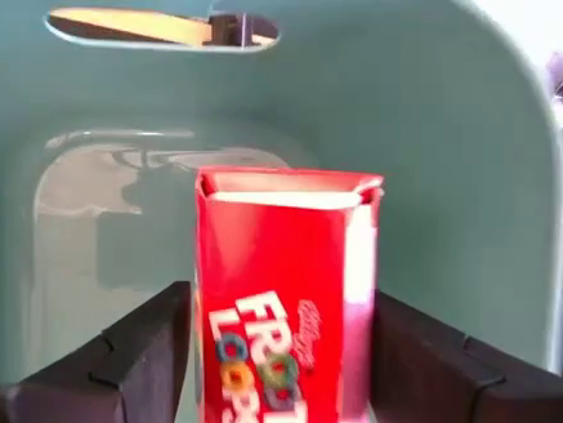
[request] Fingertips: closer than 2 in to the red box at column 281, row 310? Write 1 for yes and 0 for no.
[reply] 1
